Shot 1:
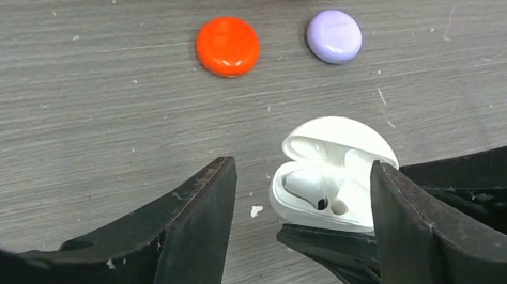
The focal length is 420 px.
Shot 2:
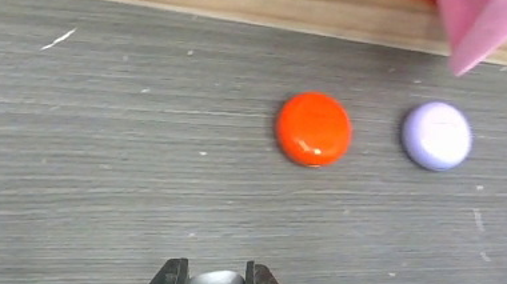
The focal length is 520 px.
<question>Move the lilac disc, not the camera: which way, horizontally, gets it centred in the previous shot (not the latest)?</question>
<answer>left</answer>
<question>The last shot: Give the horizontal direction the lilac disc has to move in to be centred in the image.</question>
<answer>left</answer>
